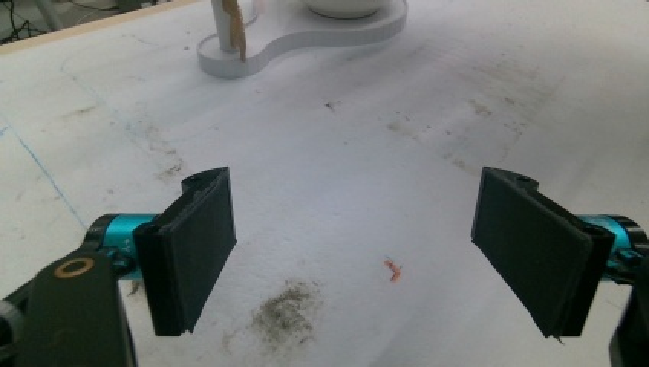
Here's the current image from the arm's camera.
Prompt: Of the point at (579, 52) and the small orange scrap at (394, 269), is the latter farther from the camera?
[A] No
[B] Yes
Response: A

Prompt: What's the depth to the point at (449, 276)?
[A] 9.4 centimetres
[B] 3.3 centimetres
[C] 15.8 centimetres
[D] 5.6 centimetres
Response: C

Prompt: What's the camera's distance to the point at (110, 100)?
[A] 70.3 centimetres
[B] 41.4 centimetres
[C] 119.2 centimetres
[D] 24.4 centimetres
Response: D

